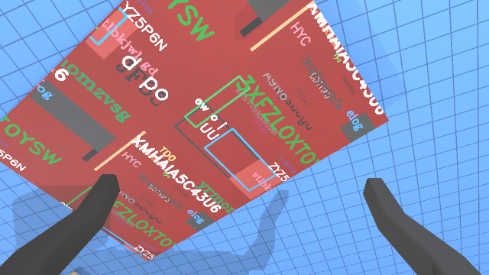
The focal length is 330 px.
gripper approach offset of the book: 4.7 cm
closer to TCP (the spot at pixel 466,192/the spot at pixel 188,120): The spot at pixel 188,120
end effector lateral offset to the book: Left 2.8 cm
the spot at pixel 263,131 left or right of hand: Right
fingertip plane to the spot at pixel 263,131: 4.7 cm
